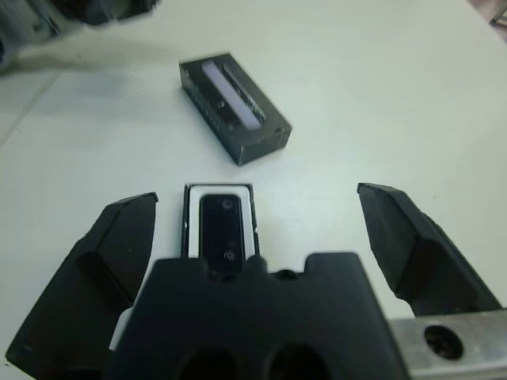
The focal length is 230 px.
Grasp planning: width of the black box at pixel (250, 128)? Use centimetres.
6.0
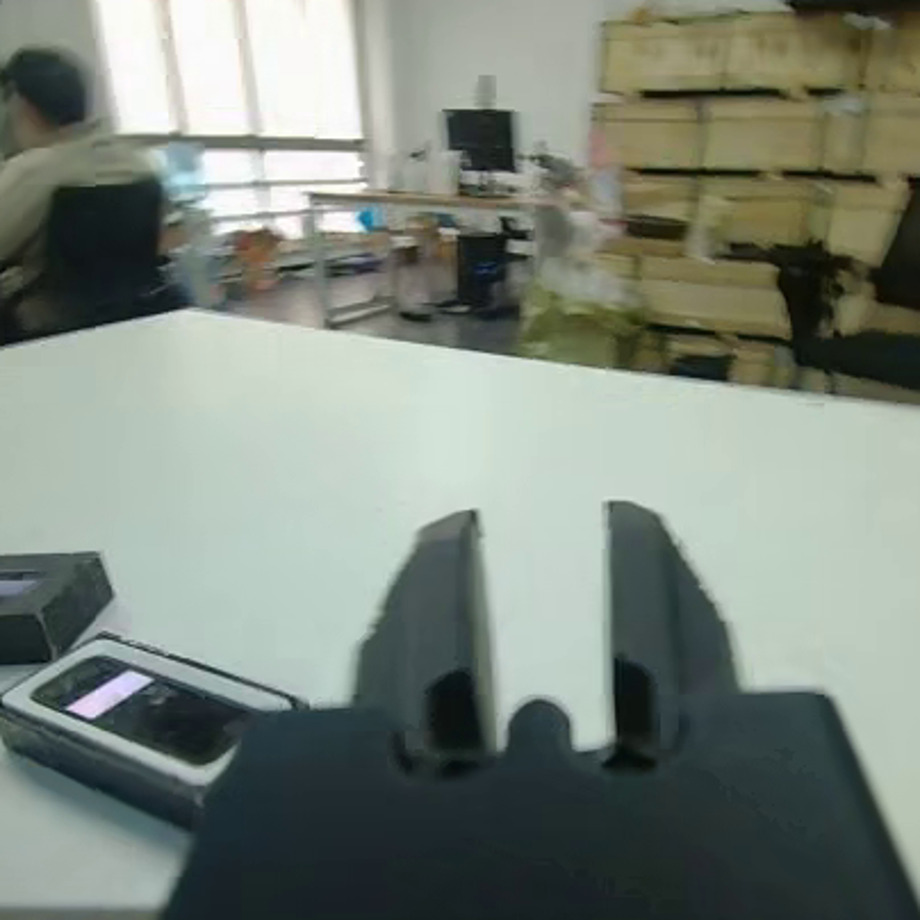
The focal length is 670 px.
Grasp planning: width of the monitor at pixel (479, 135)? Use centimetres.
36.7
